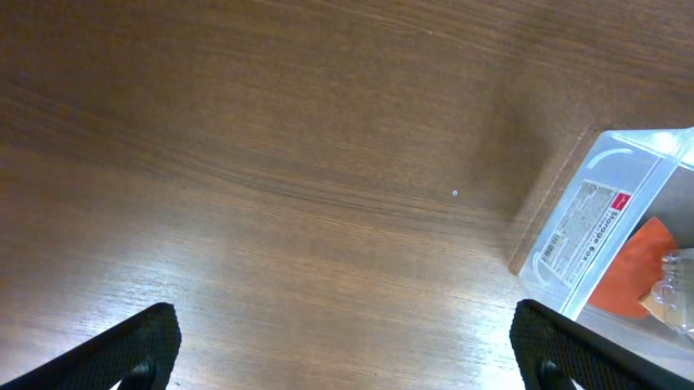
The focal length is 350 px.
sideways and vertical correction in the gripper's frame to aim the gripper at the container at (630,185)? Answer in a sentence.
The gripper should go 7.8 in right and 1.1 in down.
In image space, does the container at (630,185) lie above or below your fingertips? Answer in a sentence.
In the image, the container at (630,185) is above the fingertips.
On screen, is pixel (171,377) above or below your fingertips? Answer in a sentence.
In the photo, pixel (171,377) is below the fingertips.
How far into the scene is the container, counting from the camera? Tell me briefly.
Roughly 9.6 in.
